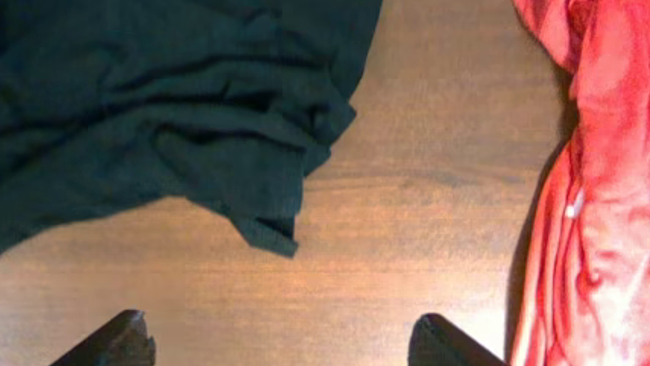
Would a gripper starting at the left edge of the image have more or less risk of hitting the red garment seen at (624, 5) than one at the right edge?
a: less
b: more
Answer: a
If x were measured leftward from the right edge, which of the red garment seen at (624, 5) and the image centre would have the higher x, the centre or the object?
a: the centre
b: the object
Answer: a
